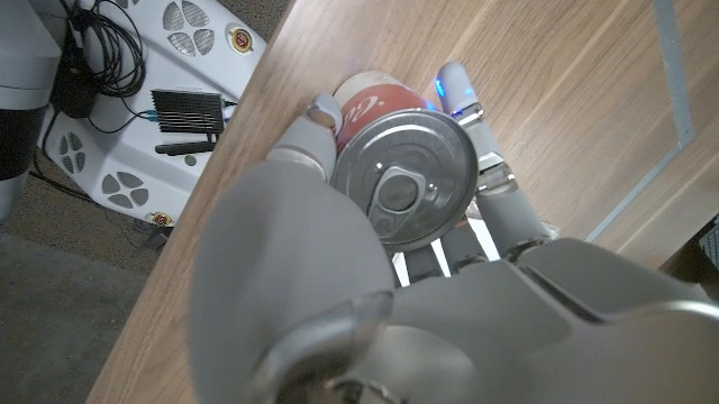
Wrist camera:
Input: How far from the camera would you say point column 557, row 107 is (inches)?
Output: 9.8
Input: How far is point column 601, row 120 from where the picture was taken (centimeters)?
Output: 27.5
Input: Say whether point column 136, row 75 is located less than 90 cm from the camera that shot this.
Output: yes
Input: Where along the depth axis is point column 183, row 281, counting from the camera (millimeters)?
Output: 214
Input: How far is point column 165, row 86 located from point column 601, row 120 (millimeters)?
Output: 801
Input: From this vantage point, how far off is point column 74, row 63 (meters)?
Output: 0.524
